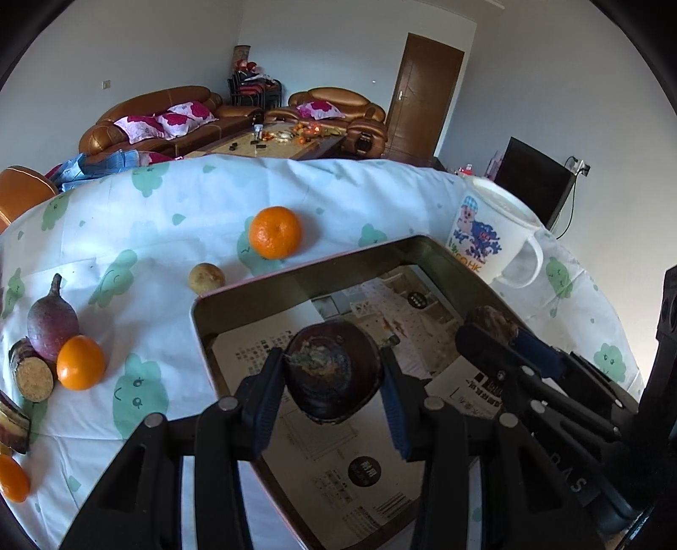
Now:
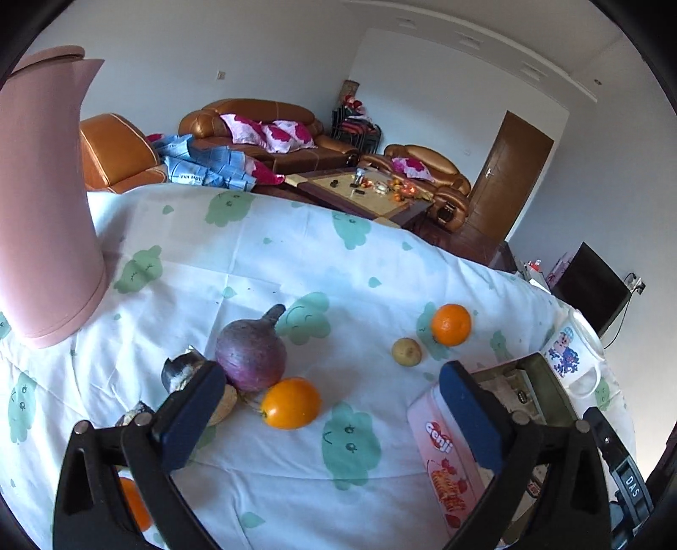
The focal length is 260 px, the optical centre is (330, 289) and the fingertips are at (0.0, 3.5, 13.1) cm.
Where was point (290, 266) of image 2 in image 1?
[101, 237]
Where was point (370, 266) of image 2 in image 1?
[170, 205]
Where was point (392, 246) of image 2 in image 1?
[191, 175]
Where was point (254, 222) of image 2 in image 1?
[72, 212]
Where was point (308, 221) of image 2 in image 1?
[110, 189]
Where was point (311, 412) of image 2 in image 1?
[93, 369]
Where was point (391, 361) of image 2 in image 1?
[193, 295]
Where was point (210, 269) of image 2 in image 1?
[49, 268]
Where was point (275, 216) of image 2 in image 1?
[87, 198]
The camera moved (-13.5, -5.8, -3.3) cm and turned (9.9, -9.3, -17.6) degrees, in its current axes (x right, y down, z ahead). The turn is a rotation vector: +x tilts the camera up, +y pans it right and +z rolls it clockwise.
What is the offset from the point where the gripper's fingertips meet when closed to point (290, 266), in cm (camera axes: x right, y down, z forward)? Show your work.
Same point in image 1: (101, 237)
Lens distortion: too large to triangulate
Depth by eye: about 25.5 cm
Right of the camera = (x - centre x) * depth / focal length = (290 - 330) * 25.5 / 260 = -3.9 cm
Down from the camera = (y - centre y) * depth / focal length = (266 - 289) * 25.5 / 260 = -2.3 cm
Offset = (right, down, depth) - fingertips = (-3.9, -2.3, 25.5) - (0.0, 3.5, 13.1) = (-3.9, -5.8, 12.4) cm
Between the fingers? no
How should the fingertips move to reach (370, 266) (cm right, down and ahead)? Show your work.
Same point in image 1: (170, 205)
Lens distortion: too large to triangulate
Depth by eye: about 27.5 cm
Right of the camera = (x - centre x) * depth / focal length = (370 - 330) * 27.5 / 260 = 4.2 cm
Down from the camera = (y - centre y) * depth / focal length = (266 - 289) * 27.5 / 260 = -2.4 cm
Offset = (right, down, depth) - fingertips = (4.2, -2.4, 27.5) - (0.0, 3.5, 13.1) = (4.2, -5.9, 14.4) cm
Between the fingers? no
